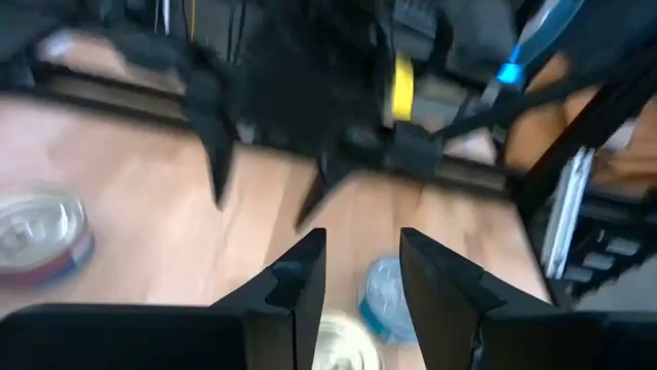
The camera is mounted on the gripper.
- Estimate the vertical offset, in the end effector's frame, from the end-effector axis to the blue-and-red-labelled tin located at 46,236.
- 75 mm down
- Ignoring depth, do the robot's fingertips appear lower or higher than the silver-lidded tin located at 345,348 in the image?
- higher
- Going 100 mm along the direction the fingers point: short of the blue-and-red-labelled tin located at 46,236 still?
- yep
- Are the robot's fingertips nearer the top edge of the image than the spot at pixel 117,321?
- yep
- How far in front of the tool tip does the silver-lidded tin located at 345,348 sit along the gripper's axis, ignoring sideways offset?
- 104 mm
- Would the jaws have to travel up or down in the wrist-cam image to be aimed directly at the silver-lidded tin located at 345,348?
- down
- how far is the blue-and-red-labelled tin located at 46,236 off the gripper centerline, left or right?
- 247 mm left
